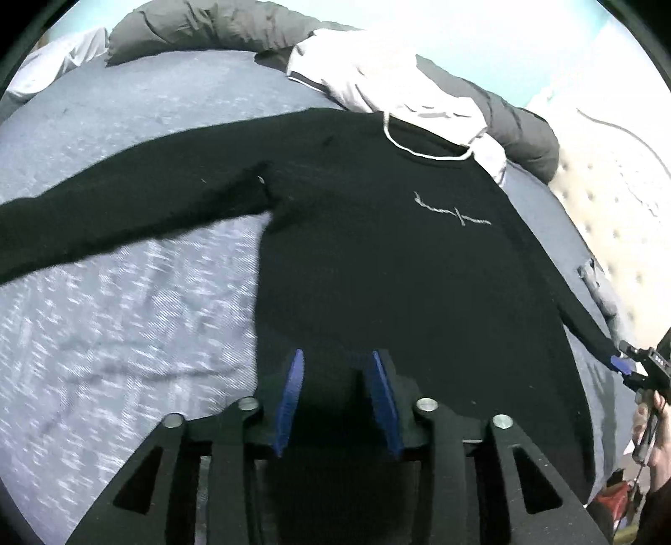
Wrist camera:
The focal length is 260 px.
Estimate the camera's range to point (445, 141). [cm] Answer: 36 cm
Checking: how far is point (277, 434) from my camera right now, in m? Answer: 0.07 m
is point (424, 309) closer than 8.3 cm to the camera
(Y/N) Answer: N
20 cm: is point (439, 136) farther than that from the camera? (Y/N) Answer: Y
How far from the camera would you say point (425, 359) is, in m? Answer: 0.18 m
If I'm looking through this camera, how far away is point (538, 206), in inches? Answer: 24 in
